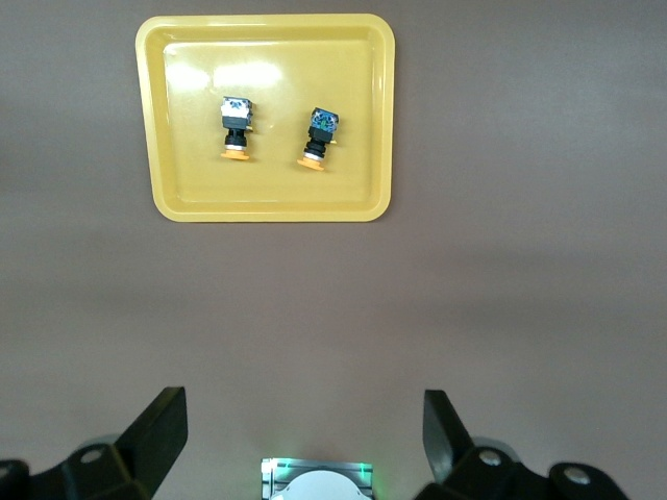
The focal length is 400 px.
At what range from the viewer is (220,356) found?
2.156 feet

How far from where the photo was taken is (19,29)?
0.541 metres

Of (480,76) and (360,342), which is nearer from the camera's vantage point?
(480,76)

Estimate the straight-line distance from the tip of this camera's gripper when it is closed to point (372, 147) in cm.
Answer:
45.9

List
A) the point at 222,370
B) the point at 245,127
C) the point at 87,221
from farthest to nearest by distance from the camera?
1. the point at 222,370
2. the point at 87,221
3. the point at 245,127

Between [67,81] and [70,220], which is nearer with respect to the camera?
[67,81]

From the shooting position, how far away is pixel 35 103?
22.22 inches

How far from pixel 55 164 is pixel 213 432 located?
1.629ft

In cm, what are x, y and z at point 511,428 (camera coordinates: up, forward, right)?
(-30.1, 67.9, 29.7)

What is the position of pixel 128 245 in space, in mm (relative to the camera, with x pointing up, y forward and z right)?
(10, 613, -317)

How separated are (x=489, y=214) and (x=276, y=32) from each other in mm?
386

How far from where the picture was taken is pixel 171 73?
550 mm

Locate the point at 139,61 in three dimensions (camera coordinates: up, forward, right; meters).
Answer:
(0.249, 0.523, -0.258)

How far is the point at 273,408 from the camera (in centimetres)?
68.0

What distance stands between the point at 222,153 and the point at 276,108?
0.330ft

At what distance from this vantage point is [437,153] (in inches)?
22.44

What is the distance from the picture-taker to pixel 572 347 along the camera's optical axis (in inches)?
25.16

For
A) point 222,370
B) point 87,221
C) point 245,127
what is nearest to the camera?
point 245,127

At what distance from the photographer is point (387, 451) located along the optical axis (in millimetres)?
697

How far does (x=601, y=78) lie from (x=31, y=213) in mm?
841

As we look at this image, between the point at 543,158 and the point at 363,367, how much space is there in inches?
16.35

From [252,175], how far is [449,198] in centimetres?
28.7

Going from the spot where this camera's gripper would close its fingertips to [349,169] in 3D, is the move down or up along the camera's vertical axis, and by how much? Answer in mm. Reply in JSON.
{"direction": "up", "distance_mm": 178}

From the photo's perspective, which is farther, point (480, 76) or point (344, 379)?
point (344, 379)

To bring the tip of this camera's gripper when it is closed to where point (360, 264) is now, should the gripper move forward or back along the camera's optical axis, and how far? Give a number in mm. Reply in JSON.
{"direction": "forward", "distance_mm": 449}

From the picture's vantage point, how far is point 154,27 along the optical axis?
51.2cm

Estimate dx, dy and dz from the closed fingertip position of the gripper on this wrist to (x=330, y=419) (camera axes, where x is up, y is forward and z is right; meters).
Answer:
(-0.225, 0.519, 0.002)
